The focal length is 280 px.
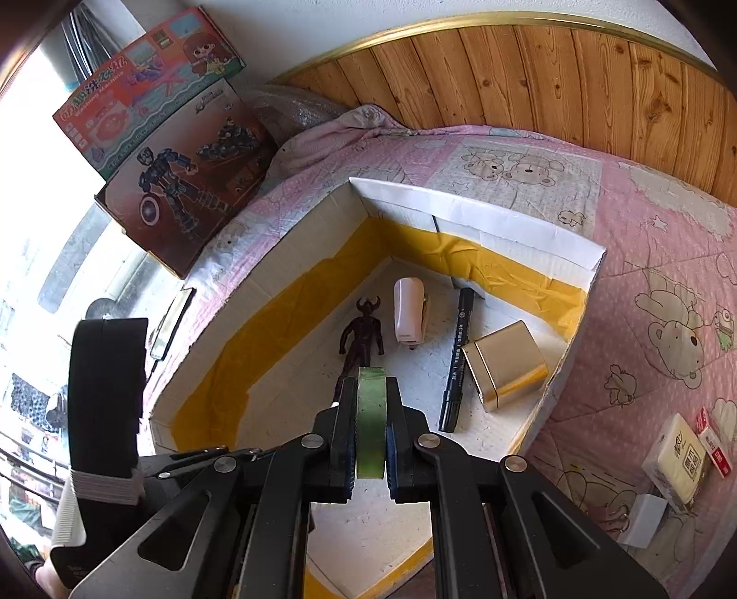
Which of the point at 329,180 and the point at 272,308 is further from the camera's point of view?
the point at 329,180

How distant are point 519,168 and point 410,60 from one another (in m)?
0.268

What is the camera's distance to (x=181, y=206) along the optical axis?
0.520 m

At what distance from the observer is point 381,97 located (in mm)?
459

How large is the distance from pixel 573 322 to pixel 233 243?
0.601 m

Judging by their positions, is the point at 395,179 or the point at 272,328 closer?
the point at 272,328

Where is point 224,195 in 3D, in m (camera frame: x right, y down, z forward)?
(-0.342, -0.257, 0.590)

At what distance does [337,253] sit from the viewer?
27.4 cm

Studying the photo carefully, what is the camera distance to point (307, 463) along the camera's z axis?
0.069 meters

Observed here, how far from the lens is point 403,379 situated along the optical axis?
0.823 feet

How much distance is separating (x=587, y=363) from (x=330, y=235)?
26.1cm

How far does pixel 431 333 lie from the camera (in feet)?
0.861

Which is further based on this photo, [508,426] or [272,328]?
[272,328]

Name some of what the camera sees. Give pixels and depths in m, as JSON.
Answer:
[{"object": "tape roll", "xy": [371, 424], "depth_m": 0.095}]

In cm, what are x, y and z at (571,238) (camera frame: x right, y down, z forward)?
(11.8, -3.6, 12.8)

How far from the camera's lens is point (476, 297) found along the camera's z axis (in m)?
0.257

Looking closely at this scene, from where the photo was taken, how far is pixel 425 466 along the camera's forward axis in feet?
0.230

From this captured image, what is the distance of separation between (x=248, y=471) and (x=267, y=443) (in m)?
0.234
